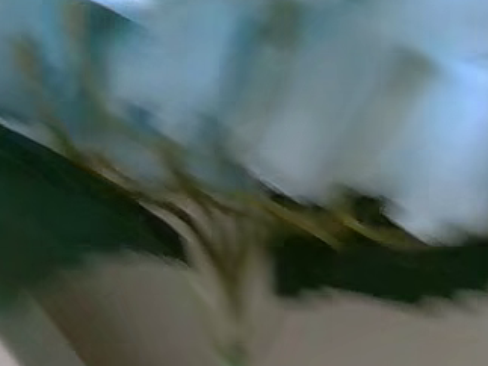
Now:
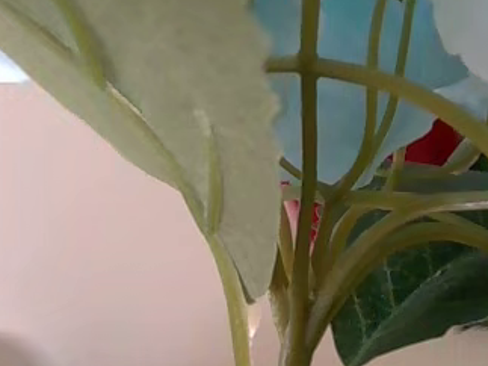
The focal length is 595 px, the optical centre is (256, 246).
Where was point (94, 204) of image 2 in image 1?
out of view
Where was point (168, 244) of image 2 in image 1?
out of view
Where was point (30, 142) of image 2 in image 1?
out of view
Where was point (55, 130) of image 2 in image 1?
out of view
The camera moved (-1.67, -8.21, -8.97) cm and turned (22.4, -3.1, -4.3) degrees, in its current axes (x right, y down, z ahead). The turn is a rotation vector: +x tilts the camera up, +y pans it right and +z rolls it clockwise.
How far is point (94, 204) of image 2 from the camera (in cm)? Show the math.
In image 1: out of view, so can't triangulate
Depth by eye ~ 31.1 cm
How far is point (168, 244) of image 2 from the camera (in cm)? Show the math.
In image 1: out of view, so can't triangulate
Depth by eye ~ 30.2 cm
